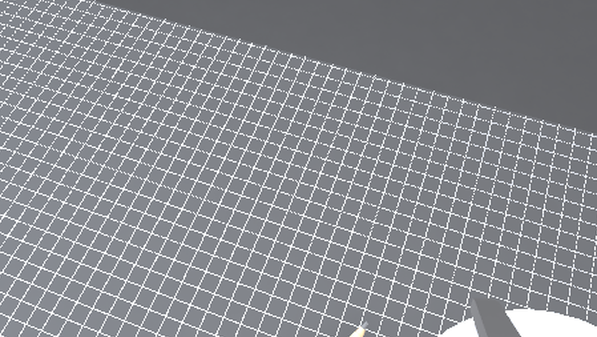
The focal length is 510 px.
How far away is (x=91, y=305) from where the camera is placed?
411 millimetres

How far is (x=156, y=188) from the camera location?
18.11 inches

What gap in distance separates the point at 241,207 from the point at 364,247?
114mm

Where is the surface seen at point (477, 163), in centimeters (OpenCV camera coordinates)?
(16.3, -0.5, 45.8)

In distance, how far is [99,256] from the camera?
431 millimetres

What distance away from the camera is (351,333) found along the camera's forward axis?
39.1 centimetres

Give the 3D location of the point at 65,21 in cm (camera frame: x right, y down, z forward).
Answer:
(-25.6, -16.1, 56.4)

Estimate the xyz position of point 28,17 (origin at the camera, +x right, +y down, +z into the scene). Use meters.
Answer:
(-0.299, -0.166, 0.569)

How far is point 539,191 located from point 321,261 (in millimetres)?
202

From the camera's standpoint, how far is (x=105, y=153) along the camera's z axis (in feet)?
1.57

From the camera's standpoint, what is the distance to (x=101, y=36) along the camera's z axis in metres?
0.55

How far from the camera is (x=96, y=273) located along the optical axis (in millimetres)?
424

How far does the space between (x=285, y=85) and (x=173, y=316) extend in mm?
243

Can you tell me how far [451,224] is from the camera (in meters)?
0.43

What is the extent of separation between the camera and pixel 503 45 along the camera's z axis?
62.67 inches

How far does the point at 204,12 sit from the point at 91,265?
142.8 cm
